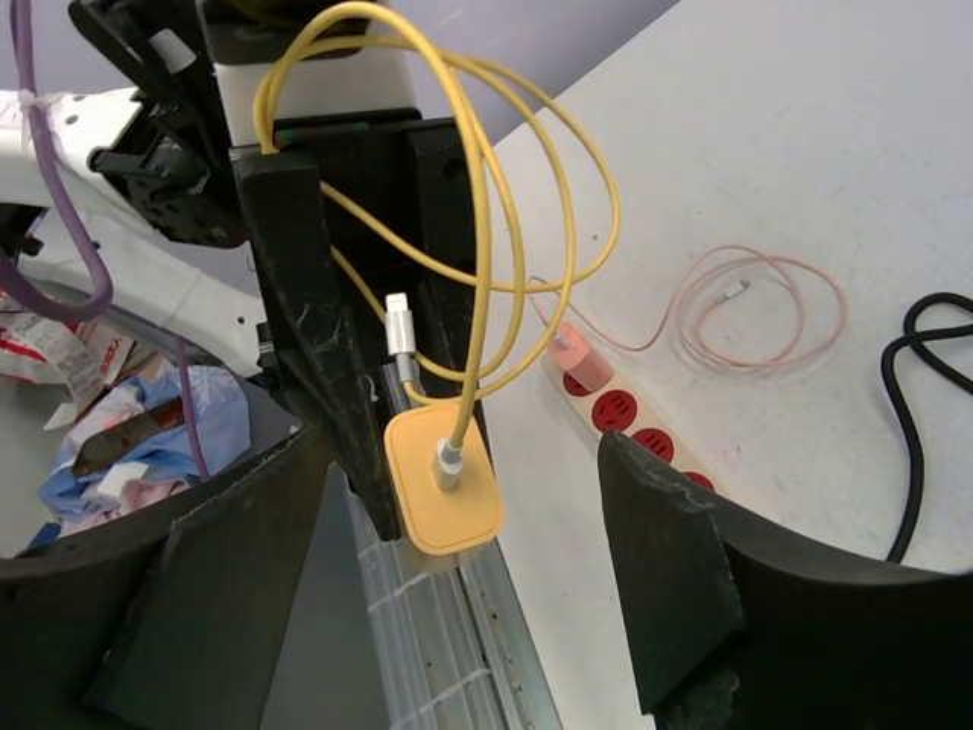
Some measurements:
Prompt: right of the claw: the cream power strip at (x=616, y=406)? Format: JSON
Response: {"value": true}

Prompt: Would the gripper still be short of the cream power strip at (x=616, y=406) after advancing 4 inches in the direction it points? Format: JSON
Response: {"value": true}

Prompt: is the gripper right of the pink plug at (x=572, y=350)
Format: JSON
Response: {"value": false}

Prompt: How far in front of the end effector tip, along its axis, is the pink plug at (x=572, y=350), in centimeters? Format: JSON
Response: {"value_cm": 22.1}

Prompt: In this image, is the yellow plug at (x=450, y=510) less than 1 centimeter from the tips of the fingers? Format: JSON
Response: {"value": false}

